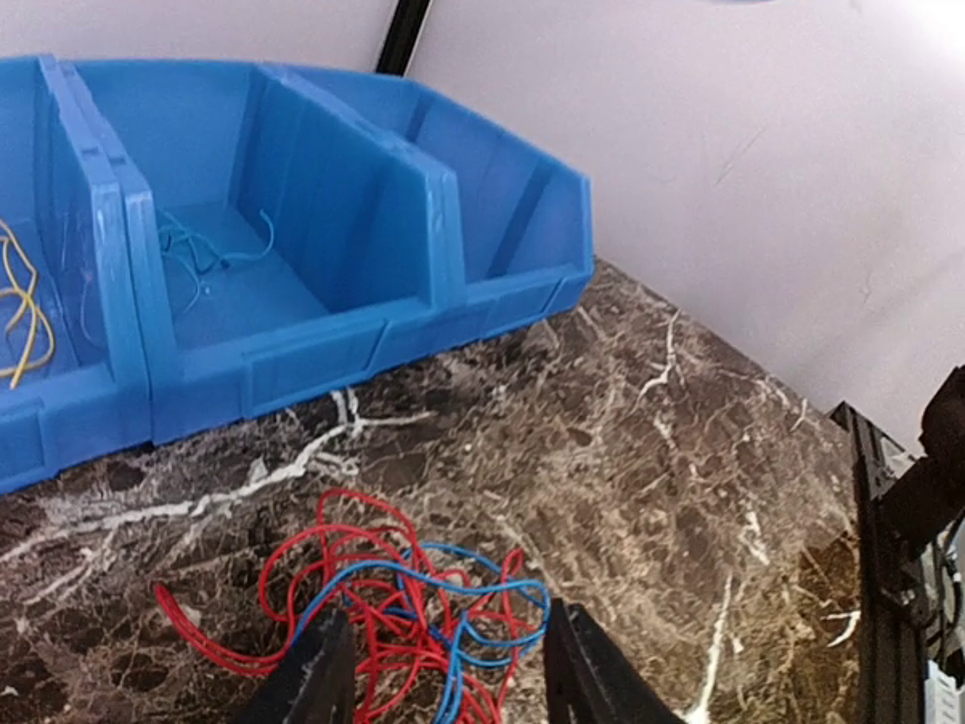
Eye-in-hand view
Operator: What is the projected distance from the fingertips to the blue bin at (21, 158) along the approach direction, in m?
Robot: Roughly 0.22 meters.
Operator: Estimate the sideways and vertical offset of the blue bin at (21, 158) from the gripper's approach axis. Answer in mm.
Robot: It's 259 millimeters left and 85 millimeters up in the gripper's frame.
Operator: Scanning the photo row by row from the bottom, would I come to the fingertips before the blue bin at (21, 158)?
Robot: Yes.
